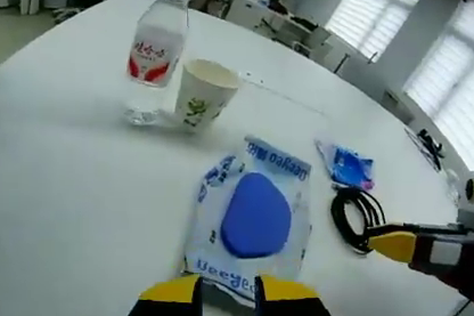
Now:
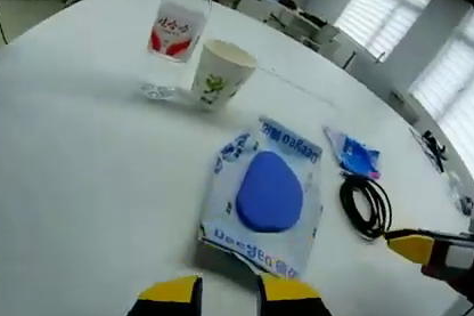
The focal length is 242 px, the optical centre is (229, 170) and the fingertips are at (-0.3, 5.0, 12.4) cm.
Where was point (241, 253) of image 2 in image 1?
[224, 284]
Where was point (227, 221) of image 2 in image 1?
[210, 251]
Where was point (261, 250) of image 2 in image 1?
[245, 279]
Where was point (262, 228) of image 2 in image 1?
[248, 254]
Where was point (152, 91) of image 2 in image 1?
[134, 117]
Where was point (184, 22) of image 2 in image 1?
[159, 46]
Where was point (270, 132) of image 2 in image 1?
[256, 152]
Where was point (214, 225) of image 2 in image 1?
[197, 256]
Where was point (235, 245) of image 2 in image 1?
[218, 276]
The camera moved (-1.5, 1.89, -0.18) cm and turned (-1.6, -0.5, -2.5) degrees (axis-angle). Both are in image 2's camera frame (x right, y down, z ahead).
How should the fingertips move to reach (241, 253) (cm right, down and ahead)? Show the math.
In image 1: (224, 284)
Lens distortion: too large to triangulate
Depth by eye ≈ 17.7 cm
Right of the camera ≈ 0.9 cm
Down from the camera ≈ 6.4 cm
Offset = (right, down, depth) - fingertips = (0.9, 6.4, 17.7) - (-0.3, 5.0, 12.4) = (1.2, 1.4, 5.3) cm
Between the fingers? no
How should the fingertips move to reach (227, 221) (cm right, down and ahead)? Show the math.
In image 1: (210, 251)
Lens distortion: too large to triangulate
Depth by eye ≈ 20.7 cm
Right of the camera = (x - centre x) * depth / focal length = (227 - 229) * 20.7 / 242 = -0.2 cm
Down from the camera = (y - centre y) * depth / focal length = (221 - 170) * 20.7 / 242 = 4.4 cm
Offset = (right, down, depth) - fingertips = (-0.2, 4.4, 20.7) - (-0.3, 5.0, 12.4) = (0.1, -0.6, 8.3) cm
Between the fingers? no
